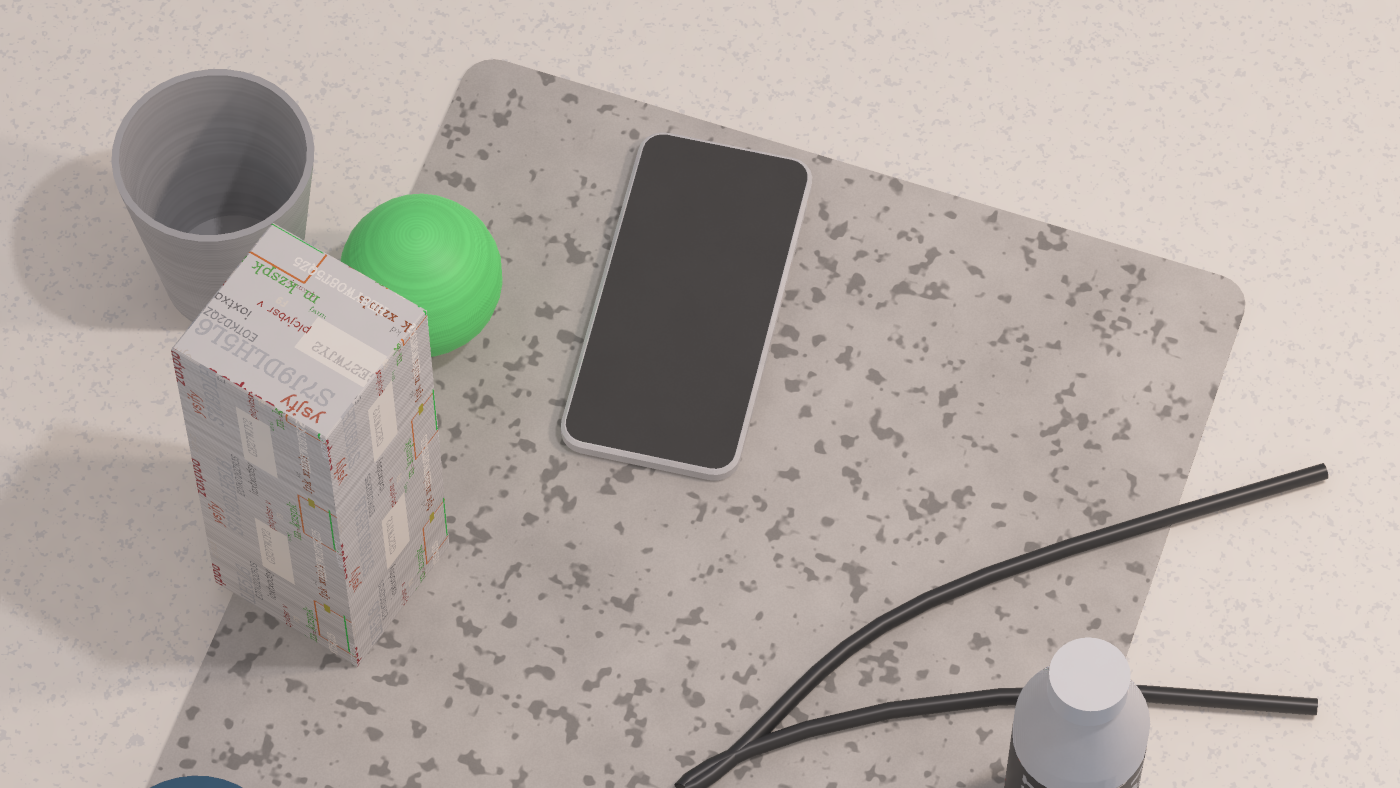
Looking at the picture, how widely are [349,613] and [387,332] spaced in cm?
15.1

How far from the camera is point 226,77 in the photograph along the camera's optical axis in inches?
76.95

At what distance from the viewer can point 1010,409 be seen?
1985 millimetres

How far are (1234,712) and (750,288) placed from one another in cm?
26.8

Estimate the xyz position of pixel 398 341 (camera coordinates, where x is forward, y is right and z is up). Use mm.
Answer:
(1780, -111, 19)

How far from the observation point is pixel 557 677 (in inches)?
75.84

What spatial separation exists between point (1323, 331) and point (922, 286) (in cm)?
16.7

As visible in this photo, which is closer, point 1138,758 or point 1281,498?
point 1138,758

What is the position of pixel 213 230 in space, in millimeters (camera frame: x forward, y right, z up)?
(2023, -203, 68)

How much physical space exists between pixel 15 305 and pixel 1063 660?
1.616 feet

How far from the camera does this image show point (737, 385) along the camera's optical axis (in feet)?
6.499

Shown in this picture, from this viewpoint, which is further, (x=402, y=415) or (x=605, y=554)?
(x=605, y=554)

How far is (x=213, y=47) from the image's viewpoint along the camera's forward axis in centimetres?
207.1

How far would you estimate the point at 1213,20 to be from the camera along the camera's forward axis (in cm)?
207.8

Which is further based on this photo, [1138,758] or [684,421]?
[684,421]

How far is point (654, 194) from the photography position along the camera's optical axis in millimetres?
2025

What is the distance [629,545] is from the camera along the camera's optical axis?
1955mm

